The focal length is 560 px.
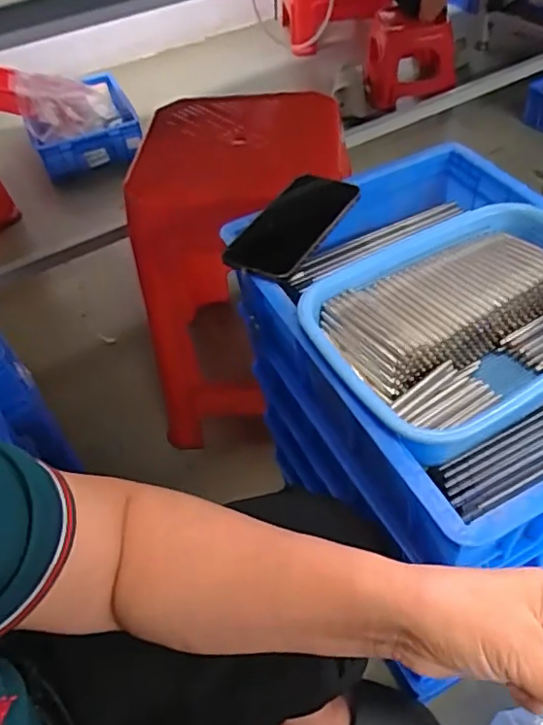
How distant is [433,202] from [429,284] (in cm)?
20.1

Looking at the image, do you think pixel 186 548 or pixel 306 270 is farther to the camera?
pixel 306 270

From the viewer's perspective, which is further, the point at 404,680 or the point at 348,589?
the point at 404,680

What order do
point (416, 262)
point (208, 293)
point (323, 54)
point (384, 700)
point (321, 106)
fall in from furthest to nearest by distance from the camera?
point (323, 54), point (208, 293), point (321, 106), point (384, 700), point (416, 262)

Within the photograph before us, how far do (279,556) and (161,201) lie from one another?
53.0cm

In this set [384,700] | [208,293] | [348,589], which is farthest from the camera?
[208,293]

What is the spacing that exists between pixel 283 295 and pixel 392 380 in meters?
0.122

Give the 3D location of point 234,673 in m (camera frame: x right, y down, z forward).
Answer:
(-0.026, 0.224, 0.398)

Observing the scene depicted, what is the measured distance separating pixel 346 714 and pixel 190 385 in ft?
1.730

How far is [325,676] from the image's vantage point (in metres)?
0.394

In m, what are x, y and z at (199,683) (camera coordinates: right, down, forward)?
(-0.050, 0.229, 0.396)

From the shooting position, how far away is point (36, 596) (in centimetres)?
29.7

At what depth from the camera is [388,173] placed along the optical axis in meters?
0.636

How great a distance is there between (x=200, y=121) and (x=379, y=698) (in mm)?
811

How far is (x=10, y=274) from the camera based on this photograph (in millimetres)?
1263

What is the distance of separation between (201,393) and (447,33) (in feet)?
4.808

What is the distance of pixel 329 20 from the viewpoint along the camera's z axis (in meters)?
2.030

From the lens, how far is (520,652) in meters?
0.249

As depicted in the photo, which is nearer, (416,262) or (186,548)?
(186,548)

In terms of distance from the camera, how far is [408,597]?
0.279 meters

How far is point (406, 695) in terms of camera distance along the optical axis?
67.2cm

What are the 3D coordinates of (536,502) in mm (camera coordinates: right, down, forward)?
(175, 92, 353)

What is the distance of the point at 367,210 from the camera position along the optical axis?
648 mm
